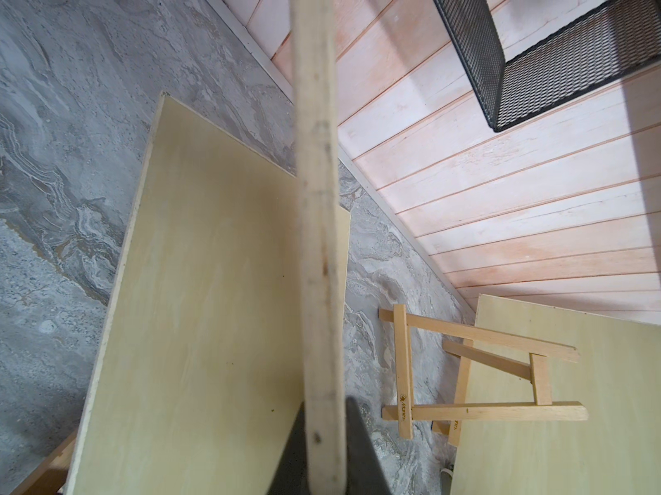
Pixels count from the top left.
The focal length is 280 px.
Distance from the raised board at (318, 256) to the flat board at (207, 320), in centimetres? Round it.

around 10 cm

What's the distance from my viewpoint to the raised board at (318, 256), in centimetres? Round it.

around 5 cm

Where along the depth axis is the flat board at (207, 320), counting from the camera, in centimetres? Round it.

around 13 cm

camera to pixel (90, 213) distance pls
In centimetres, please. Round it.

around 26 cm

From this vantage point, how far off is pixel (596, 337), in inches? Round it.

around 19 in

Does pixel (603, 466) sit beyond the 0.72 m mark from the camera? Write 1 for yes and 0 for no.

0

